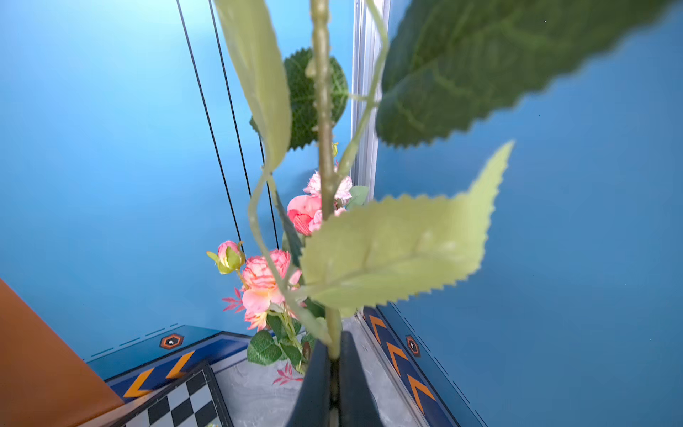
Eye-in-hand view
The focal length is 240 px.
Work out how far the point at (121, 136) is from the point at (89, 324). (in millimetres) 341 millimeters
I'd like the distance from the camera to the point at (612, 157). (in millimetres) 192 millimeters
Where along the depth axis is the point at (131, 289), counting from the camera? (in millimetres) 440 millimeters
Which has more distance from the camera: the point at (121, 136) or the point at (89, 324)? the point at (89, 324)
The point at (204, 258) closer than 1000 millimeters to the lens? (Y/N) Y
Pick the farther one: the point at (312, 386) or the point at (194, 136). the point at (194, 136)
